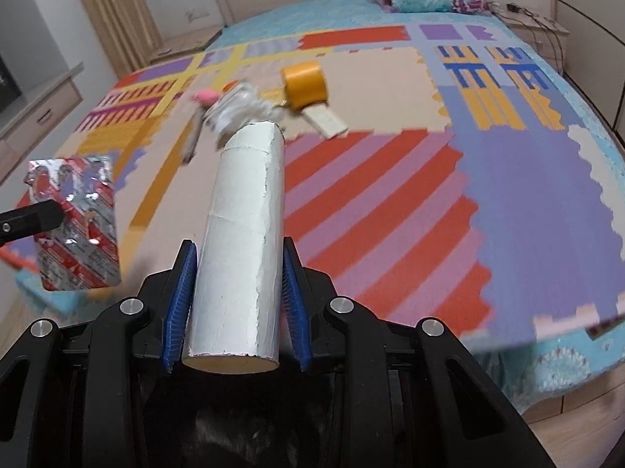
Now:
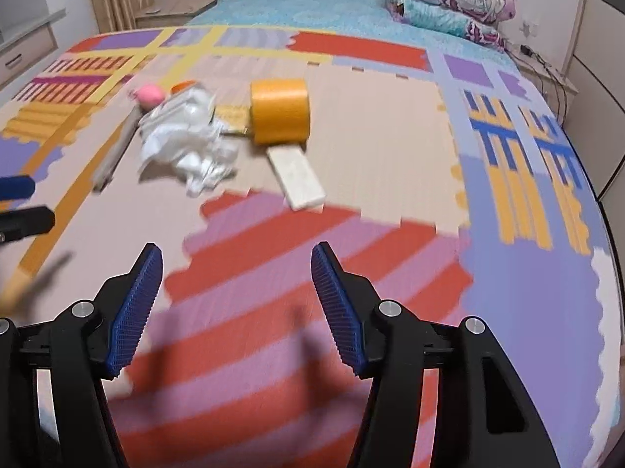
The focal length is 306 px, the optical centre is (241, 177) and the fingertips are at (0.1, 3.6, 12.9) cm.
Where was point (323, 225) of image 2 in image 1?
[349, 143]
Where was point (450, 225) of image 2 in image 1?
[438, 126]
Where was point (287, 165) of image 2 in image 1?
[318, 115]
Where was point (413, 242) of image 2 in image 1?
[412, 141]
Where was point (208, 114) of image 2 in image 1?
[256, 97]
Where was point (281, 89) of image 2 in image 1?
[305, 68]
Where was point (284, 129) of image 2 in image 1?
[312, 93]
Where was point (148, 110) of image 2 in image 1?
[209, 106]
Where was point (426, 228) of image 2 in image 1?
[420, 131]
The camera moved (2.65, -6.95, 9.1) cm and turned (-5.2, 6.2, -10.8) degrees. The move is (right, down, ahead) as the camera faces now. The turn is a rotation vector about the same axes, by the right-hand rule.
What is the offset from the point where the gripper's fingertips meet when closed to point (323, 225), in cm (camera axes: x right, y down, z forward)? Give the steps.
Match in image 1: (349, 143)
Lens distortion: small
Without the rotation = (349, 143) rotated by (5.2, -6.2, 10.8) degrees = (321, 134)
Disparity in y = 134 - 225 = -91 px
Pixels from centre = 134 - 177 = -43 px
Depth = (focal length · move down - pixels from centre · move ahead) / disparity = (306 · (-6.95) - (-43) · 9.1) / (-91) = (-2126.7 - (-391.3)) / (-91) = -1735.4 / (-91) = 19.1 cm
Right of the camera ≈ 5.3 cm
Down from the camera ≈ 3.1 cm
Offset = (right, down, depth) - fingertips = (5.3, 3.1, 19.1) - (0.1, 3.6, 12.9) = (5.2, -0.5, 6.2) cm
Between the fingers? no
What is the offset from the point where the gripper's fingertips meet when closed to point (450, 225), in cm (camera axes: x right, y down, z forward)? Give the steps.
Match in image 1: (438, 126)
Lens distortion: too large to triangulate
Depth ≈ 16.8 cm
Right of the camera ≈ 14.0 cm
Down from the camera ≈ 3.2 cm
Offset = (right, down, depth) - fingertips = (14.0, 3.2, 16.8) - (0.1, 3.6, 12.9) = (13.9, -0.4, 3.9) cm
Between the fingers? no
